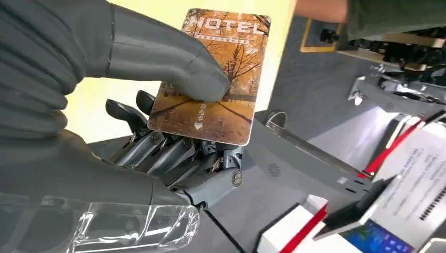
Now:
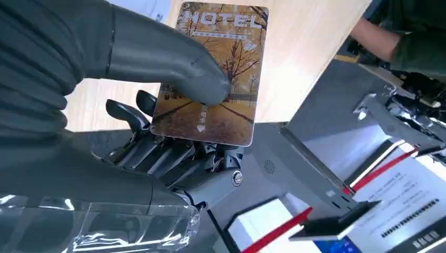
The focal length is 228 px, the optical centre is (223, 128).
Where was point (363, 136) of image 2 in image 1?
[366, 121]
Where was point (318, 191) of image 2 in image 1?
[330, 181]
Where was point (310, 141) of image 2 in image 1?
[313, 138]
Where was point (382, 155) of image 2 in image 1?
[392, 135]
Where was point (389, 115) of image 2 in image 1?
[385, 93]
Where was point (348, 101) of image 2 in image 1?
[340, 89]
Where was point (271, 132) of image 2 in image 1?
[270, 136]
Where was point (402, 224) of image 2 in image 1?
[437, 201]
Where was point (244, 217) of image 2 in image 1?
[269, 232]
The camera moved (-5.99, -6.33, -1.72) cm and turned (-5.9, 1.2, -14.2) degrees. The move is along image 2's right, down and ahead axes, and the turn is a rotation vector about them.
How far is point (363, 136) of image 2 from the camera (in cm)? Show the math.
In image 1: (366, 121)
Lens distortion: small
With the camera's turn undone = (366, 121) rotated by (5.9, -1.2, 14.2) degrees = (360, 132)
Disparity in y = 132 - 136 = -4 px, too small to triangulate
Estimated depth ≈ 439.1 cm
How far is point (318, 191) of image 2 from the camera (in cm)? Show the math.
In image 1: (330, 181)
Lens distortion: small
With the camera's turn undone = (330, 181) rotated by (5.9, -1.2, 14.2) degrees = (309, 180)
Disparity in y = 180 - 191 = -11 px
Pixels from centre = 180 - 128 = 52 px
Depth = (focal length × move down - pixels from centre × move ahead) / disparity = (228 × (-6.33) - 52 × (-1.72)) / (-11) = (-1443.24 - (-89.44)) / (-11) = -1353.8 / (-11) = 123.1 cm
